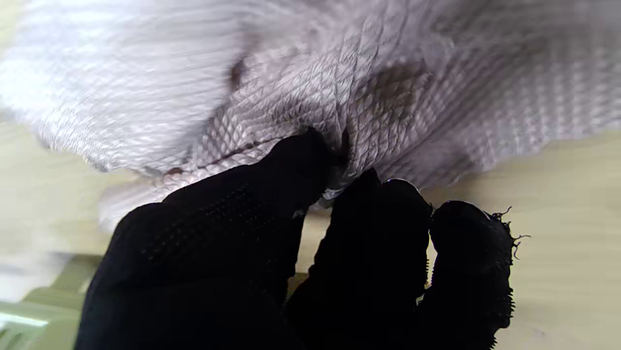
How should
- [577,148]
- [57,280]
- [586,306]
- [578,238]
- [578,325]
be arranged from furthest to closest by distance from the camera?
[57,280] > [578,325] > [586,306] > [578,238] > [577,148]

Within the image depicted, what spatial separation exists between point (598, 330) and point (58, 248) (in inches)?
20.01

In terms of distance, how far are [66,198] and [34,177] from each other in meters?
0.022

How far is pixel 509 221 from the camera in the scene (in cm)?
12.7

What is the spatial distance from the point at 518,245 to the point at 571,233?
23 mm

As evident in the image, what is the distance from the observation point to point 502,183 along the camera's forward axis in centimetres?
11.1

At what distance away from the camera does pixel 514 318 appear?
21.8cm

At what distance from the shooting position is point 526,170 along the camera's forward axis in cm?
10.3

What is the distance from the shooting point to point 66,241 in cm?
25.3

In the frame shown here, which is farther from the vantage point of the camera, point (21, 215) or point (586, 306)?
point (21, 215)

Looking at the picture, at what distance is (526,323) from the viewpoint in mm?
225

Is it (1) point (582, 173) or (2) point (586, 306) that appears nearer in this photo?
(1) point (582, 173)

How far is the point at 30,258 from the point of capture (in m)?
0.330

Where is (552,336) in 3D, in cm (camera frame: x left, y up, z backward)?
(-23.0, -14.3, -23.9)

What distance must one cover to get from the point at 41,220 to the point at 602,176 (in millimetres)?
360

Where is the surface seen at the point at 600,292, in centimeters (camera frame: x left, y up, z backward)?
(-19.1, -7.2, -16.6)

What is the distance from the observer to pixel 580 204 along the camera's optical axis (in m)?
0.111

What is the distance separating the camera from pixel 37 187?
0.583 ft

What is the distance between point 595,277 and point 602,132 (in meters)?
0.123

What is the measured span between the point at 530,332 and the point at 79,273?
1.462 feet

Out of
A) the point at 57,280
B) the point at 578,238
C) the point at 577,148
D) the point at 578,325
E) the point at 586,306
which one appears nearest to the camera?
the point at 577,148

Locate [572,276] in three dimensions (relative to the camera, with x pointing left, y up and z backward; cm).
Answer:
(-16.2, -5.8, -15.6)

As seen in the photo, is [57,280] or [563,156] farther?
[57,280]
